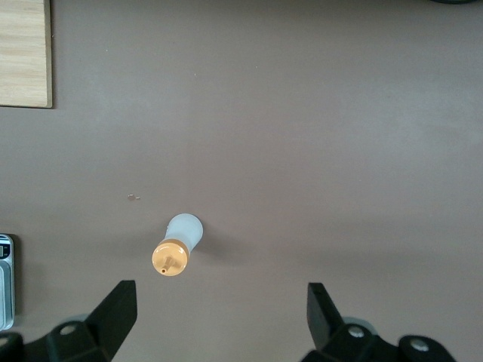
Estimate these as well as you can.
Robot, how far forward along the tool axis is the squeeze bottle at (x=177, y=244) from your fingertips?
About 26.9 centimetres, forward only.
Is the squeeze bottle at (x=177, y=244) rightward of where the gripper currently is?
no
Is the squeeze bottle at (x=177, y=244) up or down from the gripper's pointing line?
Move down.
